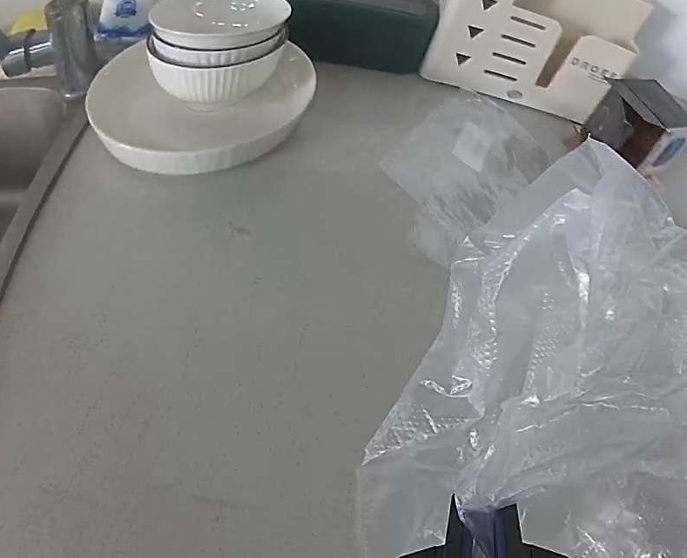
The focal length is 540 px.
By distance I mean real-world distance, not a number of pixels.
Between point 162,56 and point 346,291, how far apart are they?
0.248 metres

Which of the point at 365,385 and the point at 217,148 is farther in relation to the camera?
the point at 217,148

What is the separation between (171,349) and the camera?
32.8 centimetres

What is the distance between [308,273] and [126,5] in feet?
1.293

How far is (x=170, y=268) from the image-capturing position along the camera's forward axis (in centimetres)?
36.4

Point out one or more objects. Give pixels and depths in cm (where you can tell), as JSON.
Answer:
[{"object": "cream organiser", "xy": [533, 26], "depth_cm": 47.5}, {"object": "dark green tray", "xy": [349, 17], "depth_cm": 49.5}, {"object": "grey counter", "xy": [166, 348], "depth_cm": 32.9}, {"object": "clear plastic bag", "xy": [646, 400]}]

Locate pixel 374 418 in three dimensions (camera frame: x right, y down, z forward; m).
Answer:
(0.018, 0.085, 0.320)

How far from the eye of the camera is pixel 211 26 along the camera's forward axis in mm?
393

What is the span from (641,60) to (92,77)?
627 millimetres

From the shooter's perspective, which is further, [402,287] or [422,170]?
[422,170]

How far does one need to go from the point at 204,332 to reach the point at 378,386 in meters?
0.118

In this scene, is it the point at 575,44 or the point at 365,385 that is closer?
the point at 365,385

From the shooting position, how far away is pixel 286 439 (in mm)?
305

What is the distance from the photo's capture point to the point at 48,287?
1.126 ft

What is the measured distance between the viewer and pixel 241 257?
377 millimetres

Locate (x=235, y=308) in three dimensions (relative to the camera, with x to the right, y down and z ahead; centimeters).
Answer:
(-7.2, 1.7, 35.2)

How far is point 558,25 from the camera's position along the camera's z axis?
467mm

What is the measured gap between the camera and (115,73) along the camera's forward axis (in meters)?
0.431
